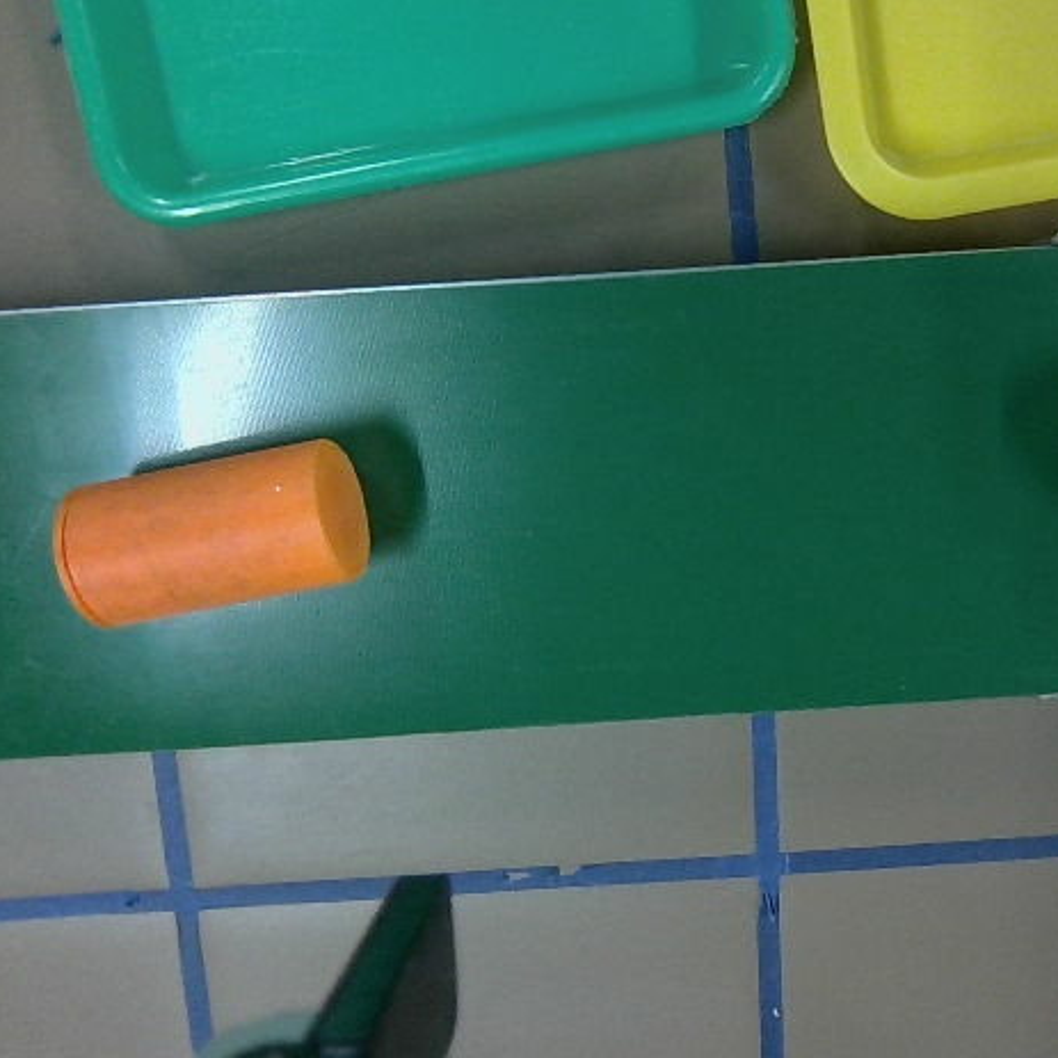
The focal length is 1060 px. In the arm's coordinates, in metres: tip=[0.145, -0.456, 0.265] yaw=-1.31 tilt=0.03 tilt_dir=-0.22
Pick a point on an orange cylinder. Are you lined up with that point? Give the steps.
Orange cylinder: pixel (252, 526)
Where the gripper would land: (720, 628)
Error right in the image ≈ -0.142 m
Error up in the image ≈ 0.040 m
Image right, in the arm's axes = (cos(yaw), sin(yaw)) = (cos(-1.31), sin(-1.31)) = (0.258, -0.966)
Image up, in the arm's axes = (-sin(yaw), cos(yaw)) = (0.966, 0.258)
Move = error right × image right + error up × image up = -0.142 × (0.258, -0.966) + 0.040 × (0.966, 0.258) = (0.002, 0.147) m
Target = tip + move = (0.145, -0.456) + (0.002, 0.147) = (0.147, -0.309) m
Distance to move = √(0.002² + 0.147²) = 0.147 m
Lined up (within 0.02 m)? 0.147 ≥ 0.02, so no
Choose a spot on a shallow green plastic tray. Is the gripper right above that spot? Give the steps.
Shallow green plastic tray: pixel (241, 85)
Where the gripper would land: (720, 628)
Error right in the image ≈ -0.172 m
Error up in the image ≈ 0.197 m
Image right, in the arm's axes = (cos(yaw), sin(yaw)) = (cos(-1.31), sin(-1.31)) = (0.258, -0.966)
Image up, in the arm's axes = (-sin(yaw), cos(yaw)) = (0.966, 0.258)
Move = error right × image right + error up × image up = -0.172 × (0.258, -0.966) + 0.197 × (0.966, 0.258) = (0.146, 0.217) m
Target = tip + move = (0.145, -0.456) + (0.146, 0.217) = (0.291, -0.239) m
Distance to move = √(0.146² + 0.217²) = 0.262 m
Lined up (within 0.02 m)? 0.262 ≥ 0.02, so no
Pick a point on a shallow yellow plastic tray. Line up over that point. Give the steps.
Shallow yellow plastic tray: pixel (988, 85)
Where the gripper would land: (720, 628)
Error right in the image ≈ 0.106 m
Error up in the image ≈ 0.193 m
Image right, in the arm's axes = (cos(yaw), sin(yaw)) = (cos(-1.31), sin(-1.31)) = (0.258, -0.966)
Image up, in the arm's axes = (-sin(yaw), cos(yaw)) = (0.966, 0.258)
Move = error right × image right + error up × image up = 0.106 × (0.258, -0.966) + 0.193 × (0.966, 0.258) = (0.214, -0.053) m
Target = tip + move = (0.145, -0.456) + (0.214, -0.053) = (0.359, -0.509) m
Distance to move = √(0.214² + (-0.053)²) = 0.220 m
Lined up before the move (within 0.02 m)? 0.220 ≥ 0.02, so no
